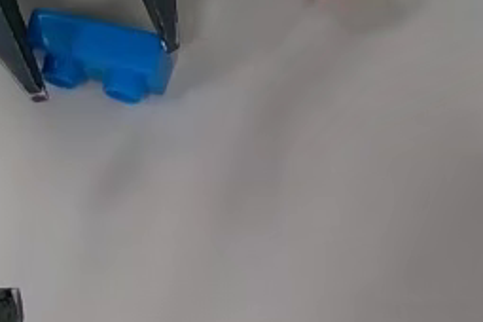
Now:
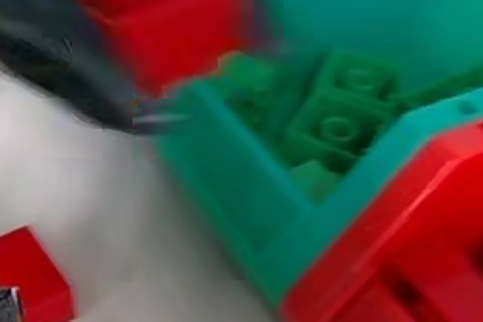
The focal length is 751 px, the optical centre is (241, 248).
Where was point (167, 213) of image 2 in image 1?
out of view
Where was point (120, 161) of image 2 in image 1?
out of view
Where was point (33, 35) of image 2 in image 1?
out of view
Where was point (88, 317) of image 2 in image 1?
out of view
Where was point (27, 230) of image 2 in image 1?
out of view
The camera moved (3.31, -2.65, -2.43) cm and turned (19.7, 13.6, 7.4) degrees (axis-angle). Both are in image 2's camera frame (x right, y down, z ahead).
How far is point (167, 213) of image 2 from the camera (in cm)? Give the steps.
Same point in image 1: out of view, so can't triangulate
Depth by eye: about 27.1 cm
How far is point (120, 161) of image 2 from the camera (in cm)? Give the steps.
Same point in image 1: out of view, so can't triangulate
Depth by eye: about 28.6 cm
